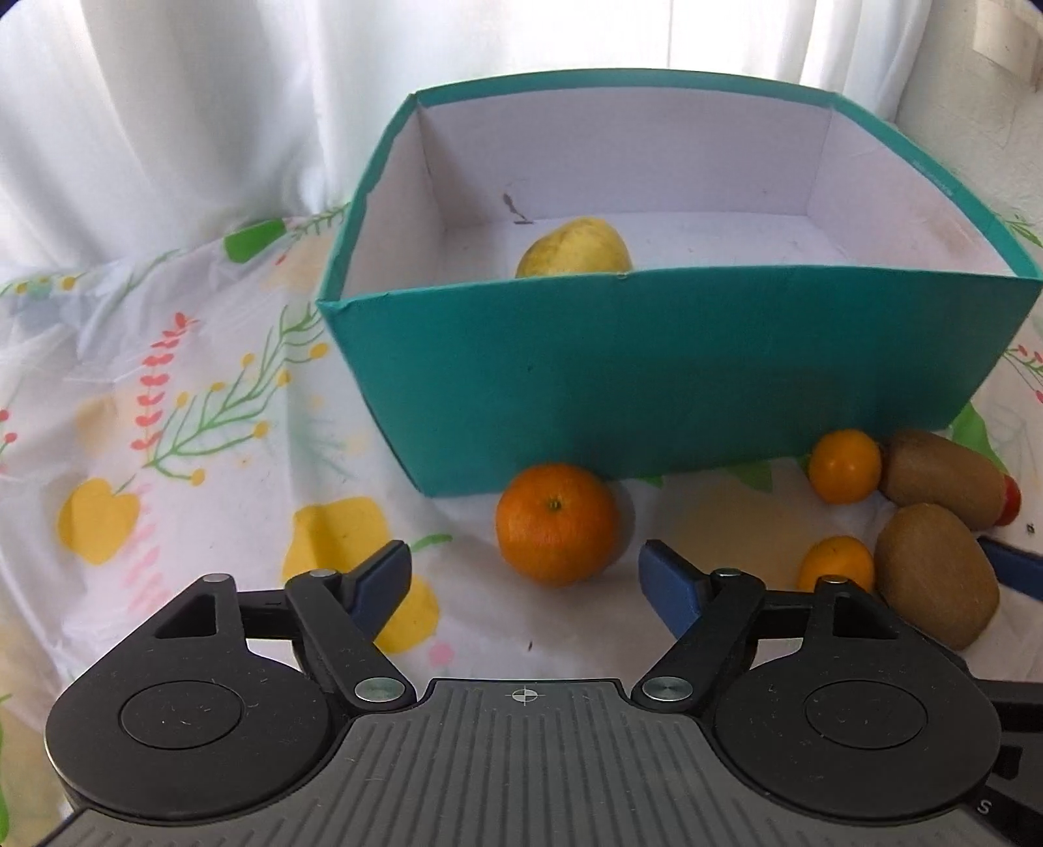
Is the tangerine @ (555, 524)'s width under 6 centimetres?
yes
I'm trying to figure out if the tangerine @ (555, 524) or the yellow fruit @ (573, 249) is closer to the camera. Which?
tangerine
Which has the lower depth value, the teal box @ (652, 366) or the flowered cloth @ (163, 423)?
teal box
